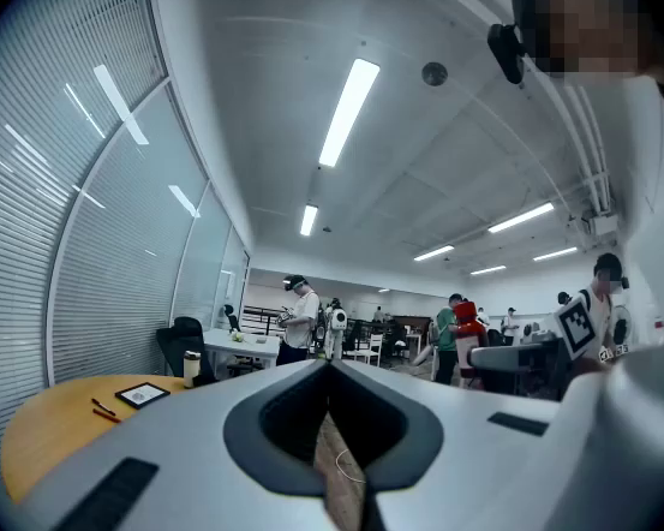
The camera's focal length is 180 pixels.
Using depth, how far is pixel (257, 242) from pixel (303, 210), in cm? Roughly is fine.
148 cm
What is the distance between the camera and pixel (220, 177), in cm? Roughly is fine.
177 cm
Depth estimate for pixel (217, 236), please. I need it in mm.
2073 mm
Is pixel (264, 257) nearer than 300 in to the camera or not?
yes
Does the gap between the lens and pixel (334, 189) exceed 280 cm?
yes
